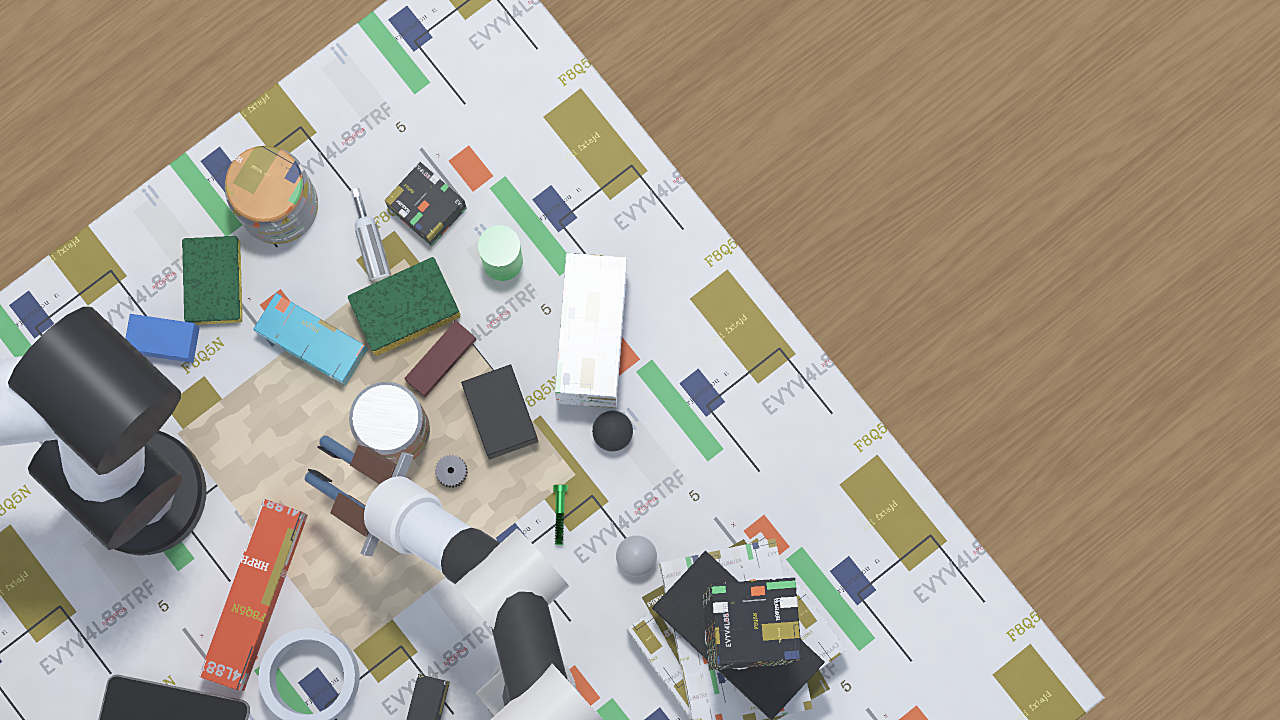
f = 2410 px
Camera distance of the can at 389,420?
Roughly 2.43 metres.
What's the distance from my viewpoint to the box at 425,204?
Roughly 2.53 metres.
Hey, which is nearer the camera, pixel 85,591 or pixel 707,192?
Pixel 85,591.
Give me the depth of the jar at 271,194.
Roughly 2.46 metres.
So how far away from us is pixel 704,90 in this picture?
Roughly 3.53 metres.
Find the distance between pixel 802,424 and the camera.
Roughly 2.54 metres.
